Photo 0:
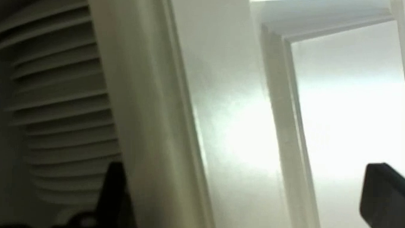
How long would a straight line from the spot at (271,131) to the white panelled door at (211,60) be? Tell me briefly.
~1.7 inches
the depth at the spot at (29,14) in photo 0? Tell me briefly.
I'd say 9.8 inches.
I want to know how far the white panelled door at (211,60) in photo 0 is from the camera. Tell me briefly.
Roughly 5.3 inches from the viewpoint.
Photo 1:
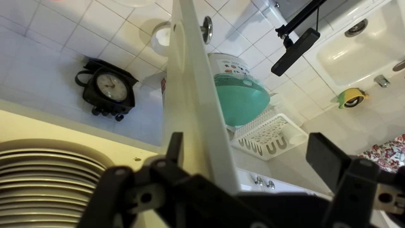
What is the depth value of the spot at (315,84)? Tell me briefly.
Roughly 49.5 inches from the viewpoint.
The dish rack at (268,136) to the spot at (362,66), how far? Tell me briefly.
Around 26.2 inches, point to point.
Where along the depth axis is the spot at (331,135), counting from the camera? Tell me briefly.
Maybe 56.0 inches.
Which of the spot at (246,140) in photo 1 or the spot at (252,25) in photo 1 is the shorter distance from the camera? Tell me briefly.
The spot at (252,25) in photo 1 is closer to the camera.
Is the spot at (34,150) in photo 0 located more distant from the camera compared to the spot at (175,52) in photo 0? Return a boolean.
True
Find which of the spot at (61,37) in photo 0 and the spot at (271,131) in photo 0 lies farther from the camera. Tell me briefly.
It's the spot at (61,37) in photo 0.
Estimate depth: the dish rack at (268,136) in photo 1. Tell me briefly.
Roughly 61.8 inches from the viewpoint.
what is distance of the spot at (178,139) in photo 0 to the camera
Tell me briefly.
The spot at (178,139) in photo 0 sits about 4.8 inches away.
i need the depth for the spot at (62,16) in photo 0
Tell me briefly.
Somewhere near 9.9 inches.
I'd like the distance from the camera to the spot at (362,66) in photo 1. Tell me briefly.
51.1 inches or so.
